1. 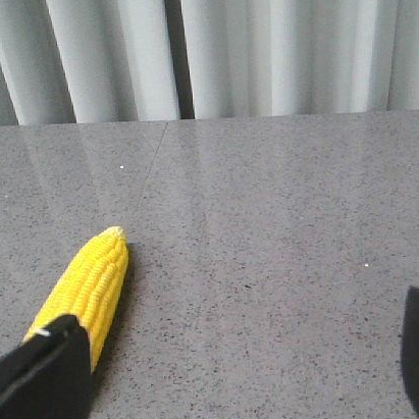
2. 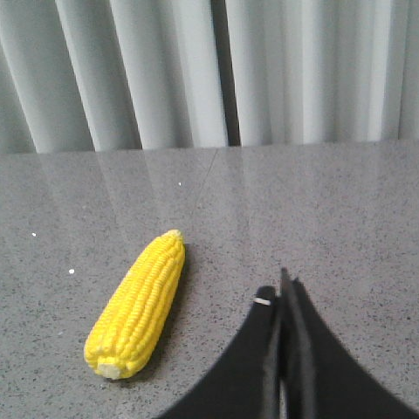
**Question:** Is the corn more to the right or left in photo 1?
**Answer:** left

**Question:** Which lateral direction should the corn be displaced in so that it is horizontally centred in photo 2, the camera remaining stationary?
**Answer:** right

